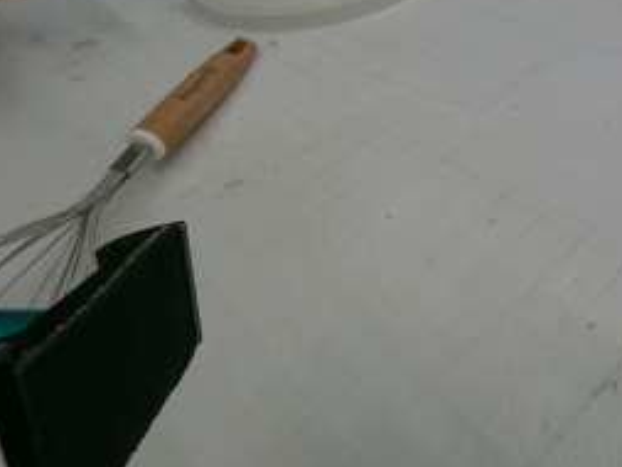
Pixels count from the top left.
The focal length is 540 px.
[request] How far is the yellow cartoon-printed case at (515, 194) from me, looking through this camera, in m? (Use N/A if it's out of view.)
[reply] N/A
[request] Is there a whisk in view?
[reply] Yes
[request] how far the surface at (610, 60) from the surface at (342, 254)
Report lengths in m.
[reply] 0.18 metres
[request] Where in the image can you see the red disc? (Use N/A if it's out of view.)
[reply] N/A
